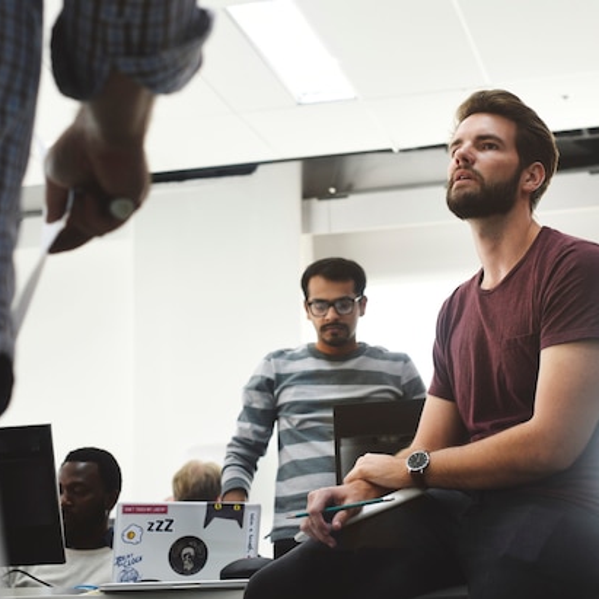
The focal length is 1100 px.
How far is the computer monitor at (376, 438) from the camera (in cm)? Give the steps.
Endpoints: (333, 415), (421, 415)
Actual size ≈ 17.0 cm
Size in the image = 421 - 333 = 88 px
Distance = focal length · actual size / size in the image = 1100 · 17.0 / 88 = 212.5 cm
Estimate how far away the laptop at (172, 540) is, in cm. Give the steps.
Endpoints: (113, 545), (258, 545)
Actual size ≈ 29.5 cm
Size in the image = 258 - 113 = 145 px
Distance = focal length · actual size / size in the image = 1100 · 29.5 / 145 = 223.8 cm
